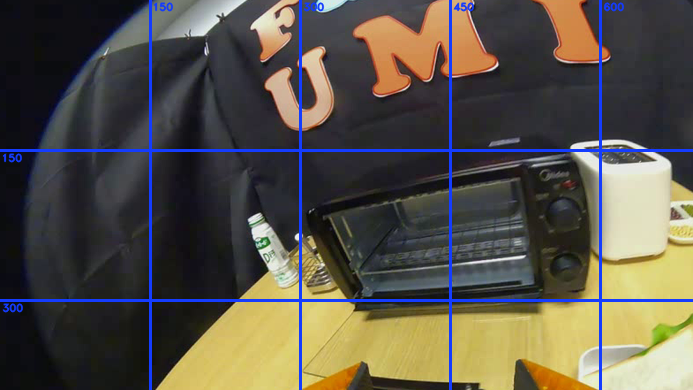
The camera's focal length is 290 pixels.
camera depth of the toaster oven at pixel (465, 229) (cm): 44.9
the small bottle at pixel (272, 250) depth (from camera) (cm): 56.8
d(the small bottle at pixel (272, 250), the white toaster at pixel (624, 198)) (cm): 59.9
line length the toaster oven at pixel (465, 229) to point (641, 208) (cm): 28.6
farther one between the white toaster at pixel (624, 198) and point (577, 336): white toaster at pixel (624, 198)
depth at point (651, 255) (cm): 21.2
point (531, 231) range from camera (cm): 23.9
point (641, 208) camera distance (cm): 21.2
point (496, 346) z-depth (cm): 23.2
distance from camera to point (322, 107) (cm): 84.1
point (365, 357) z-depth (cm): 30.1
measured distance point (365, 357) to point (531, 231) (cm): 25.8
